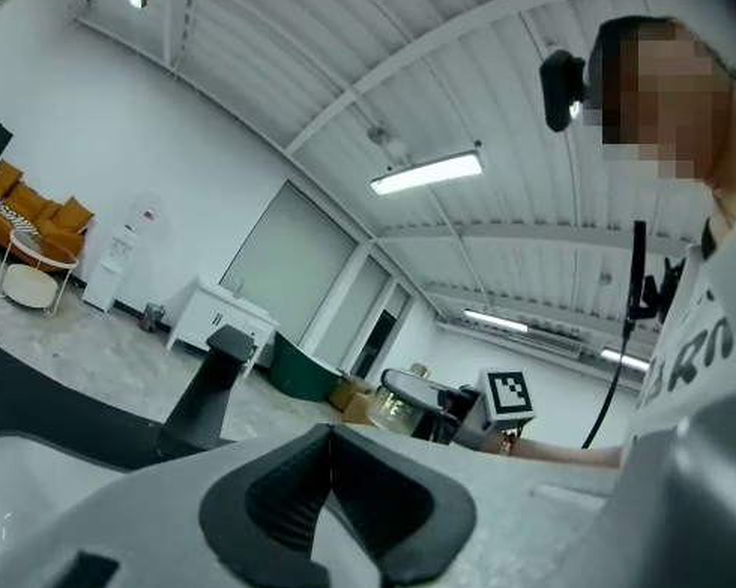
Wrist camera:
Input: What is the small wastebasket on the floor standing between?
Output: The white water dispenser and the white sink cabinet
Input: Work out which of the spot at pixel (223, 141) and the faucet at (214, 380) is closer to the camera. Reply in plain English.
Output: Going with the faucet at (214, 380).
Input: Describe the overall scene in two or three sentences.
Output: The view is tilted and shows a bright room with white walls, a white ribbed ceiling and long ceiling lights. Furniture and fixtures stand along the far wall, and a person wearing a head-mounted device is on the right. Black gripper fingers fill the bottom of the view.
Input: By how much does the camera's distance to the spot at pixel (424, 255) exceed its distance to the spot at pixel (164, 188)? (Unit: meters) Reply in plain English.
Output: That's about 2.10 m.
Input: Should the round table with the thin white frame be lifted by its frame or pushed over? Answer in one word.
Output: Lifted
